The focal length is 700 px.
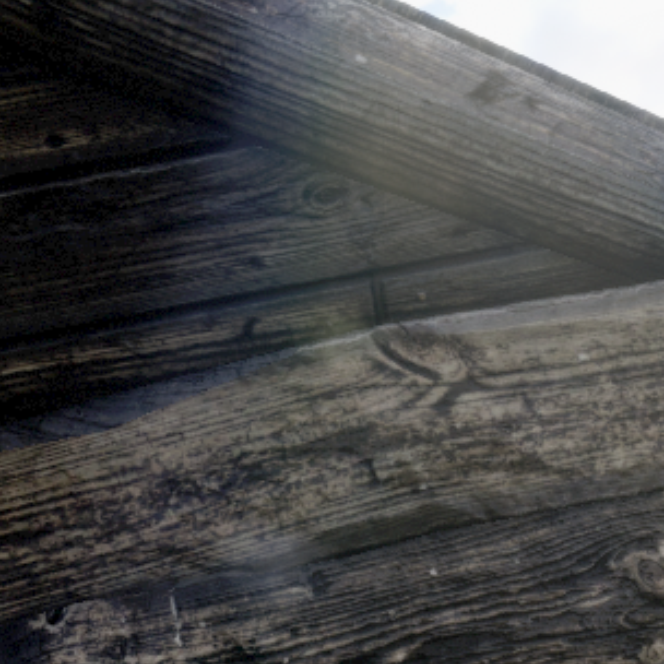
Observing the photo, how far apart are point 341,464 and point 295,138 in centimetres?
63

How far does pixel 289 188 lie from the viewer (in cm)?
144

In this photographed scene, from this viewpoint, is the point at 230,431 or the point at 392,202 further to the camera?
the point at 392,202

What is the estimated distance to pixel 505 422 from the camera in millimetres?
1399

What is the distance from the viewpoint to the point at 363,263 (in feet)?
4.82

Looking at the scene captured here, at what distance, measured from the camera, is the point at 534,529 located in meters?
1.35

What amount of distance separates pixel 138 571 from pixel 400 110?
1003 millimetres

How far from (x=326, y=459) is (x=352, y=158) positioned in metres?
0.58

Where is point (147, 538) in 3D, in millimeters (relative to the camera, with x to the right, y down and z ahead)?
(-359, 401, 1304)

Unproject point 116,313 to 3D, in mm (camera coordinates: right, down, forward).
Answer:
(-438, -33, 1427)

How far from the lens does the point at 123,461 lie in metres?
1.32

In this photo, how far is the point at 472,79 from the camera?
142 centimetres

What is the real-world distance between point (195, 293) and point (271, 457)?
1.22 ft

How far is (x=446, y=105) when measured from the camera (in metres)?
1.39

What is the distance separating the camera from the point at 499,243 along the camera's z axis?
4.90 feet

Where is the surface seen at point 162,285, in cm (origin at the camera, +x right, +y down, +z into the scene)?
(-34, -9, 143)

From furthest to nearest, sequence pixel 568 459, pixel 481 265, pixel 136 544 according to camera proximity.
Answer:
pixel 481 265, pixel 568 459, pixel 136 544

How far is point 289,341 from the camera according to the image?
147cm

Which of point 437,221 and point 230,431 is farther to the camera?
point 437,221

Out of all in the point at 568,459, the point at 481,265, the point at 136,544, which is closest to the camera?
the point at 136,544

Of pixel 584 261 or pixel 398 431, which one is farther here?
pixel 584 261

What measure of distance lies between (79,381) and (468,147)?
0.90 metres

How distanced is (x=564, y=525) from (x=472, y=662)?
327 millimetres
